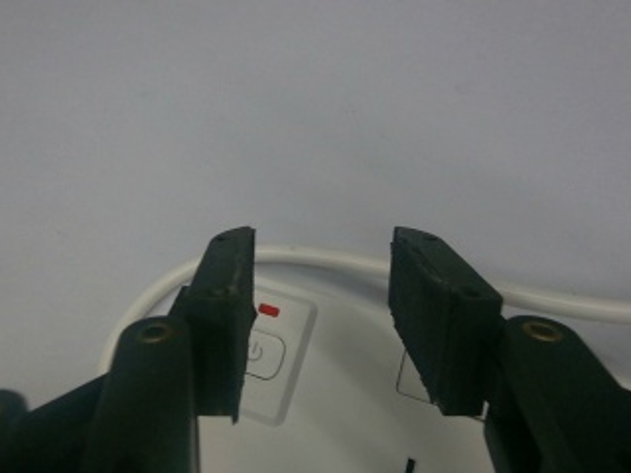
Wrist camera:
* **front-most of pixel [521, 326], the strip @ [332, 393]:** Pixel [521, 326].
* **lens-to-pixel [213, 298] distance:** 7.4 centimetres.
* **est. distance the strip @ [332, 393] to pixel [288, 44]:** 16.8 centimetres.
